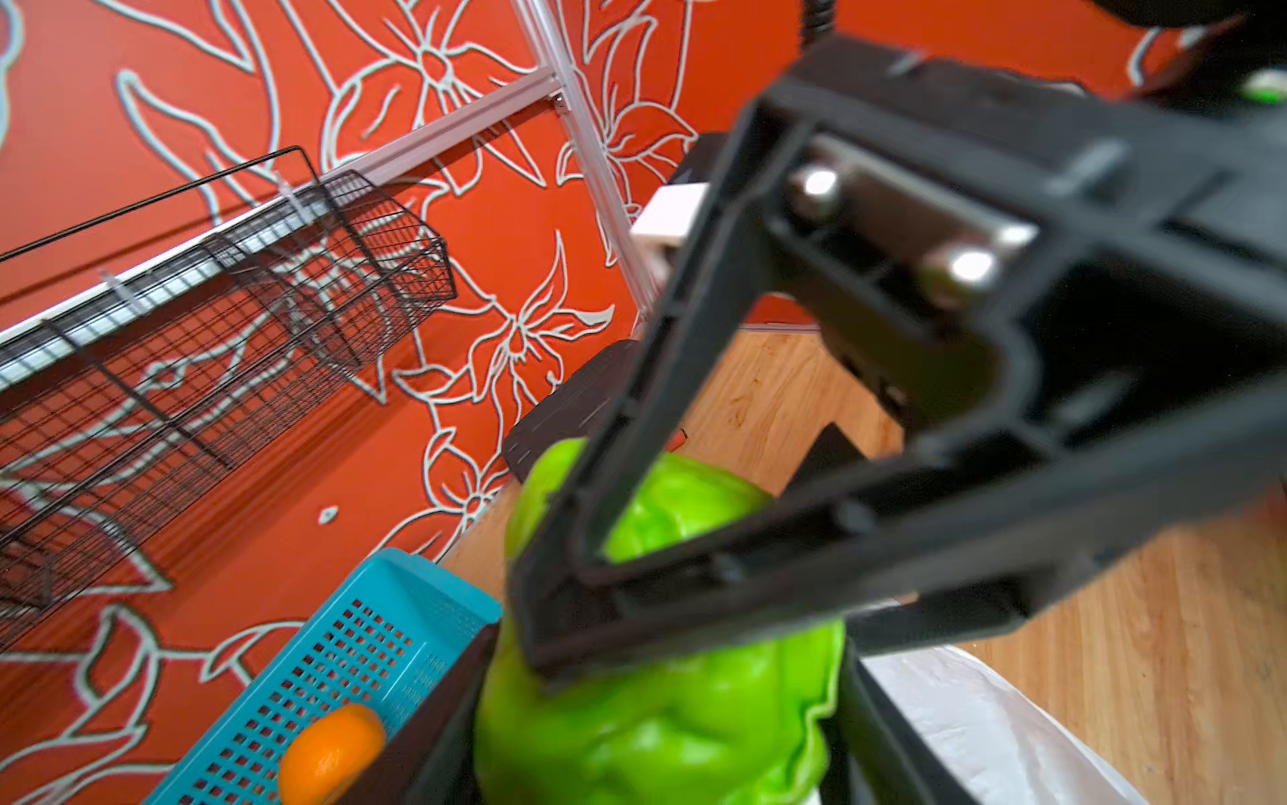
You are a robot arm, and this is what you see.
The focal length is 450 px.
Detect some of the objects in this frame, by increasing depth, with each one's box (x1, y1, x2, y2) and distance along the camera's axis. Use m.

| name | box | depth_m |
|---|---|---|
| white plastic bag | [863, 647, 1148, 805] | 0.230 |
| orange fruit | [278, 704, 387, 805] | 0.367 |
| blue plastic basket | [147, 549, 501, 805] | 0.469 |

